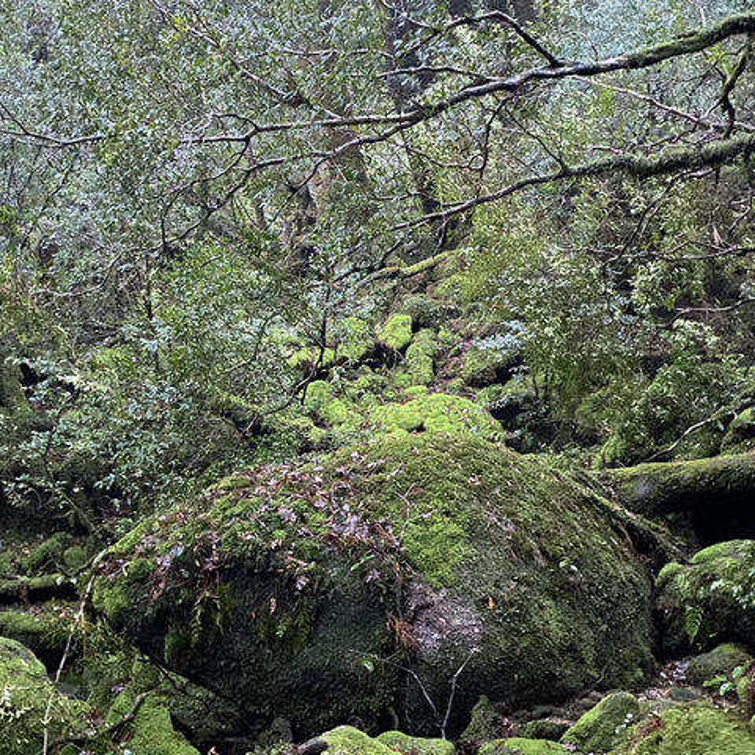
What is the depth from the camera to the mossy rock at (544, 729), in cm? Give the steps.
Edges: (517, 726), (565, 732)
Real span parallel to the image plane ~ 29.2 cm
Span in the image = sqrt((565 - 517)**2 + (732 - 726)**2) = 48 px
Focal length ~ 740 px
Depth = focal length * real span / span in the image = 740 * 29.2 / 48 = 450.2 cm
